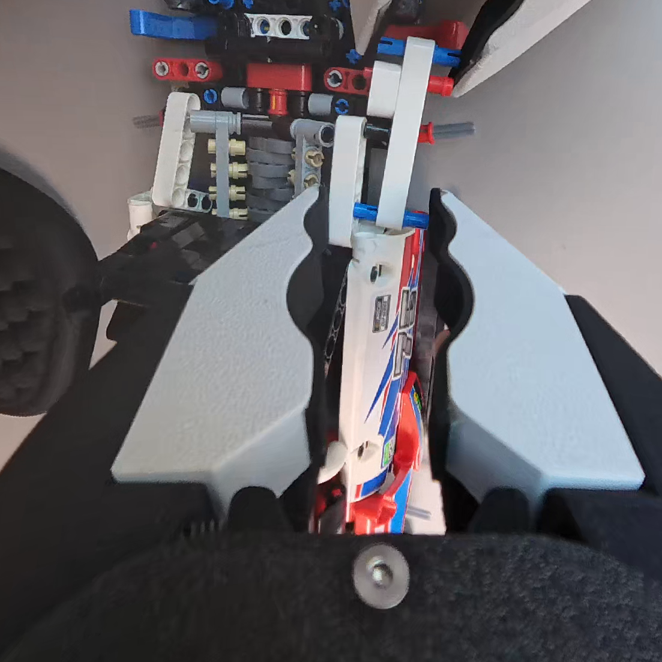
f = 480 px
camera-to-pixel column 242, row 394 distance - 7.8 cm
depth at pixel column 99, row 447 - 7.4 cm
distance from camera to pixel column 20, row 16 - 20.4 cm
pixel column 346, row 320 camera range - 15.1 cm
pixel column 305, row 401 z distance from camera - 7.6 cm
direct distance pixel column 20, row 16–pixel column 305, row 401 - 23.6 cm
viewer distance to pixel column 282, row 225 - 11.2 cm
